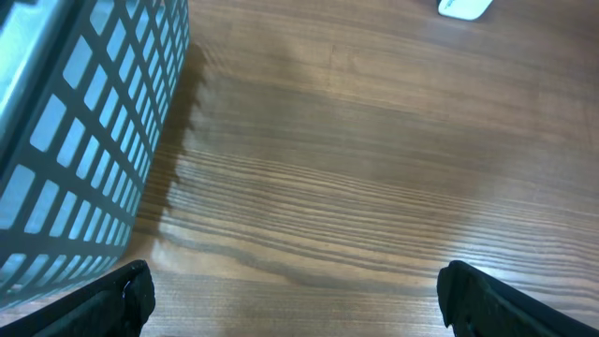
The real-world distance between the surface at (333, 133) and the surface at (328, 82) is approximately 86 mm.
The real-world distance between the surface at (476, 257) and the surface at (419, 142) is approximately 178 mm.
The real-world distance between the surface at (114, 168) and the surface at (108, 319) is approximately 202 mm.
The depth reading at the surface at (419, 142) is 457 mm.
